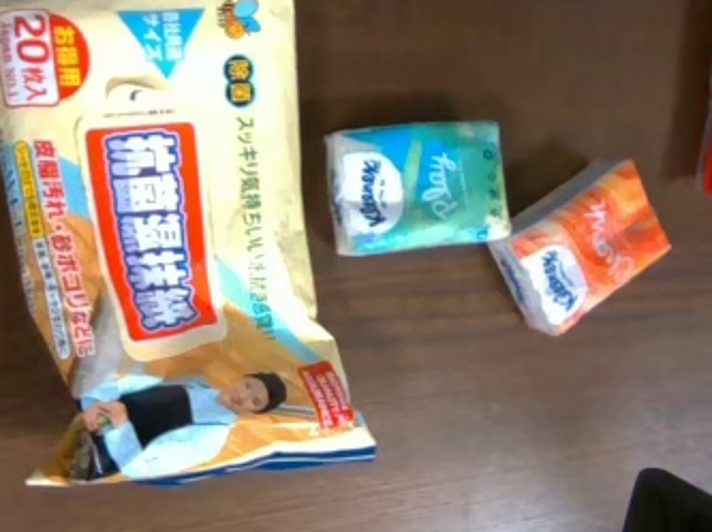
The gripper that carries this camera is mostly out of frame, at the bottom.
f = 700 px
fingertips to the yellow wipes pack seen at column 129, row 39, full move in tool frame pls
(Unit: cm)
left 6.1, then up 3.4, then forward 20.6
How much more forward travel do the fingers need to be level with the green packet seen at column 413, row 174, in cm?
21.5
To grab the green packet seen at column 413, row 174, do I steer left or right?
right
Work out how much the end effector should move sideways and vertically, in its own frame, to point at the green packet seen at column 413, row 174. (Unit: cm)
right 5.4, then down 2.3
